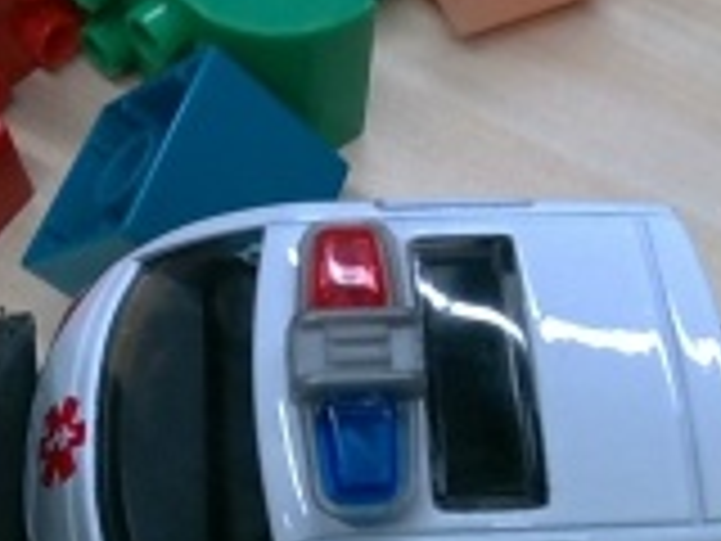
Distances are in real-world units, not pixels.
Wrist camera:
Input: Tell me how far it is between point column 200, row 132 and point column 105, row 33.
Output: About 0.040 m.
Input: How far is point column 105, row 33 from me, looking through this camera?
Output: About 0.160 m.
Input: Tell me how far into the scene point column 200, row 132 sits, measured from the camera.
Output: About 0.132 m.
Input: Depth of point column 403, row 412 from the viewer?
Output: About 0.070 m.
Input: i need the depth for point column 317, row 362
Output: About 0.068 m.
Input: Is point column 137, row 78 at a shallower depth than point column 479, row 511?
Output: No.
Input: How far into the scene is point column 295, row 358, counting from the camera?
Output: About 0.069 m.
